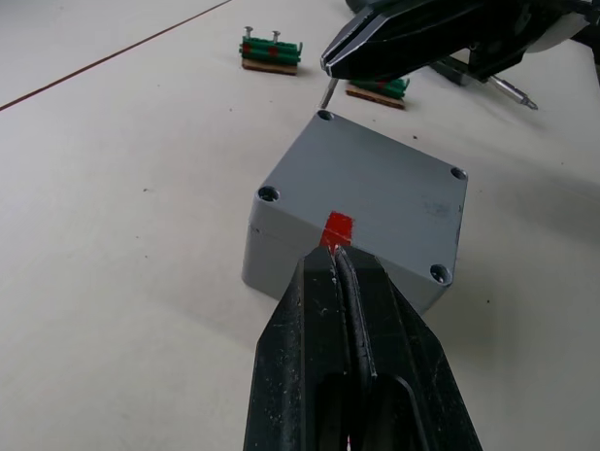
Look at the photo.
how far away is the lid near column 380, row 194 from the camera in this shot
15.4 cm
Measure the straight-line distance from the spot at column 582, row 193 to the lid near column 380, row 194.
22.6 cm
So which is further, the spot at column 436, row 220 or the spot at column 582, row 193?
the spot at column 582, row 193
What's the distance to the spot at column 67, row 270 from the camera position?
15.9 cm
